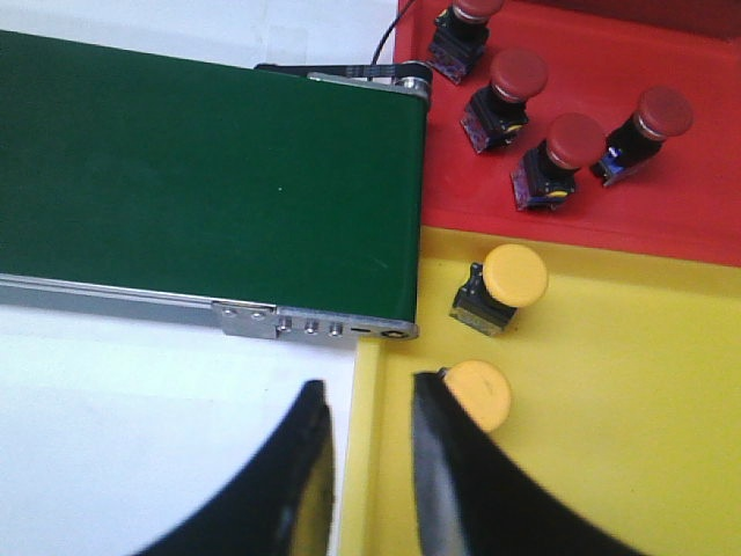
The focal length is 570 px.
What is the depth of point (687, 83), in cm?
48.7
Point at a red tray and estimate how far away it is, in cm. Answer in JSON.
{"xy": [677, 209], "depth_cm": 44.1}
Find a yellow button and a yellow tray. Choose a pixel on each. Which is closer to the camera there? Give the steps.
Yellow button: at (515, 272), depth ~ 32.3 cm
Yellow tray: at (621, 365), depth ~ 39.2 cm
Comparison: 32.3 < 39.2
Closer: yellow button
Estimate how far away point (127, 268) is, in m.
0.30
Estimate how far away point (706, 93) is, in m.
0.49
